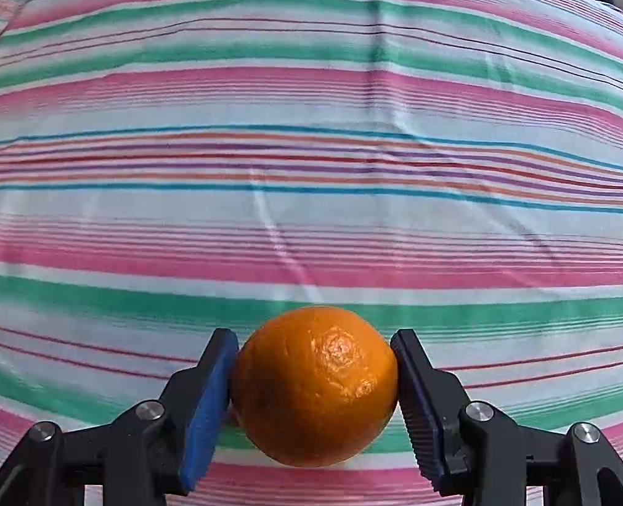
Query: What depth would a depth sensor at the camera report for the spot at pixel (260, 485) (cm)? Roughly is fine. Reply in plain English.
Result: 12cm from the camera.
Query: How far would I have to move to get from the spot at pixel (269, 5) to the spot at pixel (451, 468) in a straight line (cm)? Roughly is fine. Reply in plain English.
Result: Close to 23cm.
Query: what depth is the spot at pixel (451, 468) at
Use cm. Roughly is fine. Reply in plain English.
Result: Maybe 6cm.
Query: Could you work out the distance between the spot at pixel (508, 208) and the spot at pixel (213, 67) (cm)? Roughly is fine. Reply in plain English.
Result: Looks like 16cm.
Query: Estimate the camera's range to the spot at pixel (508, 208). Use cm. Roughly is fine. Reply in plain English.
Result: The spot at pixel (508, 208) sits about 16cm away.
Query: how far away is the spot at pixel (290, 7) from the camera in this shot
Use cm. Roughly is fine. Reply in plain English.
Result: 19cm.
